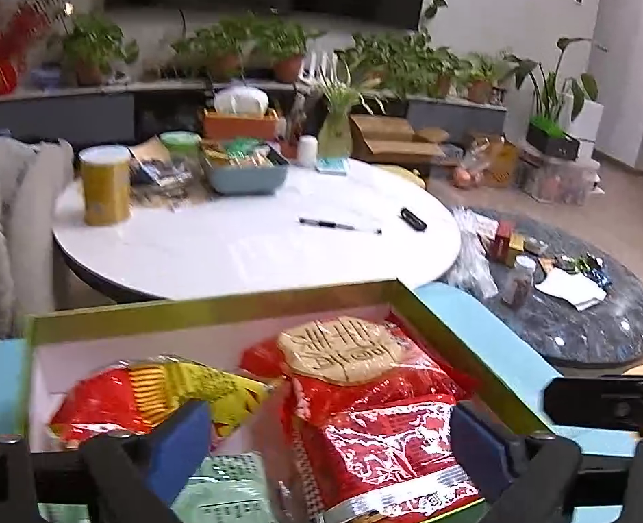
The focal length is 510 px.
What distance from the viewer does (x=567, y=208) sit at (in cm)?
267.9

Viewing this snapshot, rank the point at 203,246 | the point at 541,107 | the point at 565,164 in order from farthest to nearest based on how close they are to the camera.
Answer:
1. the point at 541,107
2. the point at 565,164
3. the point at 203,246

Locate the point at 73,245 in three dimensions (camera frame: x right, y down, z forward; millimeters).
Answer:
(-388, -28, 739)

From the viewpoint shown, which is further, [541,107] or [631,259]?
[541,107]

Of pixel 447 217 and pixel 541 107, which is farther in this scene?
pixel 541 107

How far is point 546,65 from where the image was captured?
297.9cm

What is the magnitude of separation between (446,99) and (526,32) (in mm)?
838

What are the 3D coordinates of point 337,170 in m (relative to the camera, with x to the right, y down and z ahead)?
(0.038, -0.211, 1.179)

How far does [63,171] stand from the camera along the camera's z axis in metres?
0.90

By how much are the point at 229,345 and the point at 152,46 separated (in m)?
2.22

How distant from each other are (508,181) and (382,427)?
107.36 inches

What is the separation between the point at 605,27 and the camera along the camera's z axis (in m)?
3.56

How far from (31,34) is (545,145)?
2600 millimetres

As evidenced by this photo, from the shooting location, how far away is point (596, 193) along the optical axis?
3094 millimetres

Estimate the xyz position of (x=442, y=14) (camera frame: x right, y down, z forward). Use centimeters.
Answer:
(67.1, -139.4, 259.3)

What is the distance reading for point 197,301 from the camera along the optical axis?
0.34 m

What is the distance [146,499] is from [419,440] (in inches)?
8.17

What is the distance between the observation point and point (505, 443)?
10.4 cm

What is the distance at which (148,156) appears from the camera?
1050 millimetres

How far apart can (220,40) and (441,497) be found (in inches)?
90.30

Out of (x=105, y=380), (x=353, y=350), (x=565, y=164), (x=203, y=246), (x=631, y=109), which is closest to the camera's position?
(x=105, y=380)

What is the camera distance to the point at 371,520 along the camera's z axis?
0.22 metres

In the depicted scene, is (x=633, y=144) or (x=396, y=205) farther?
(x=633, y=144)
